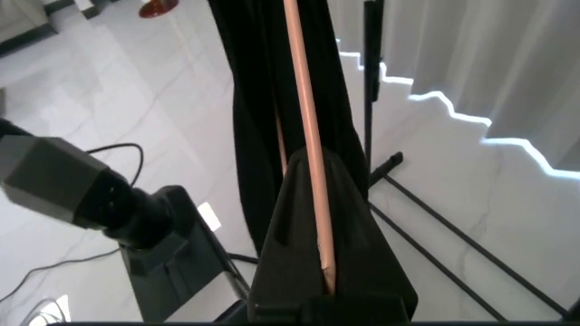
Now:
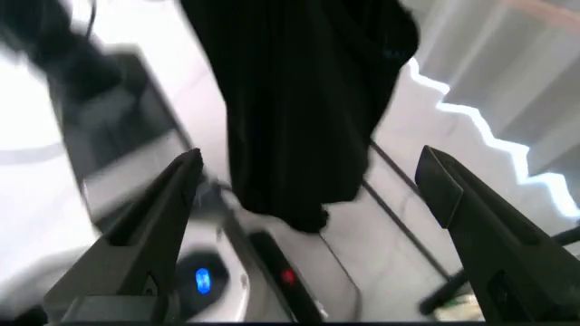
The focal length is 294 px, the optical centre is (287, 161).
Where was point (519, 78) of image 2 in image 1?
[560, 108]
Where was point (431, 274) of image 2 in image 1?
out of view
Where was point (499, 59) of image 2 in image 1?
[531, 92]
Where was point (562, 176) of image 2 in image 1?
out of view
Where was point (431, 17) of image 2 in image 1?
[448, 63]
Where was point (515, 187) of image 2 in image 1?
out of view
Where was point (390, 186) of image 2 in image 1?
[442, 243]
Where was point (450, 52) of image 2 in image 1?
[476, 91]
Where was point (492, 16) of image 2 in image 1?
[511, 55]
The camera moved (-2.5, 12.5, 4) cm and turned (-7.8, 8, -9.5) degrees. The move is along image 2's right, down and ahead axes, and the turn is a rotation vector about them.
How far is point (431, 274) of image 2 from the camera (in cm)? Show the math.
Same point in image 1: out of view, so can't triangulate
Depth ≈ 92.3 cm
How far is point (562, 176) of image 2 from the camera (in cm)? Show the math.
Same point in image 1: out of view, so can't triangulate
Depth ≈ 109.2 cm
